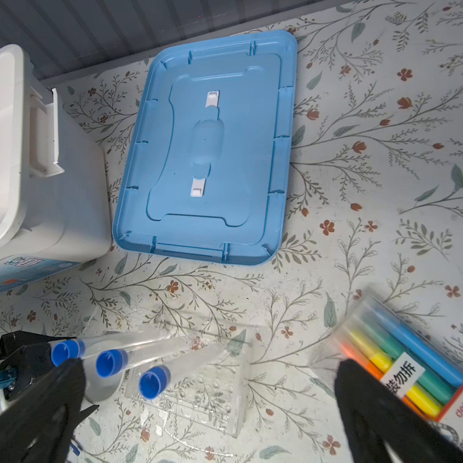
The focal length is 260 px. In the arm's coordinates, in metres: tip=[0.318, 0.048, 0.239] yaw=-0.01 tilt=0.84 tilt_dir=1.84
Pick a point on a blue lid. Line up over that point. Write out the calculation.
Blue lid: pixel (204, 185)
Going straight down, the gripper lands at: (264, 337)
Offset right in the picture ≈ -0.069 m
Offset up in the picture ≈ 0.187 m
Picture right, in the arm's axes = (cos(yaw), sin(yaw)) = (cos(-0.01), sin(-0.01)) = (1.000, -0.010)
Picture up, in the arm's axes = (-sin(yaw), cos(yaw)) = (0.010, 1.000)
Move = offset right × picture right + offset up × picture up = -0.069 × (1.000, -0.010) + 0.187 × (0.010, 1.000) = (-0.067, 0.188) m
New position = tip + move = (0.318, 0.048) + (-0.067, 0.188) = (0.251, 0.236) m
Length of the move = √((-0.067)² + 0.188²) = 0.200 m
Lined up before moving (within 0.02 m)? 0.200 ≥ 0.02, so no
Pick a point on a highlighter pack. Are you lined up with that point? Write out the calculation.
Highlighter pack: pixel (371, 338)
Going straight down, the gripper lands at: (264, 337)
Offset right in the picture ≈ 0.107 m
Offset up in the picture ≈ 0.000 m
Picture right, in the arm's axes = (cos(yaw), sin(yaw)) = (cos(-0.01), sin(-0.01)) = (1.000, -0.010)
Picture up, in the arm's axes = (-sin(yaw), cos(yaw)) = (0.010, 1.000)
Move = offset right × picture right + offset up × picture up = 0.107 × (1.000, -0.010) + 0.000 × (0.010, 1.000) = (0.107, -0.001) m
New position = tip + move = (0.318, 0.048) + (0.107, -0.001) = (0.425, 0.047) m
Length of the move = √(0.107² + (-0.001)²) = 0.107 m
Lined up (within 0.02 m)? 0.107 ≥ 0.02, so no
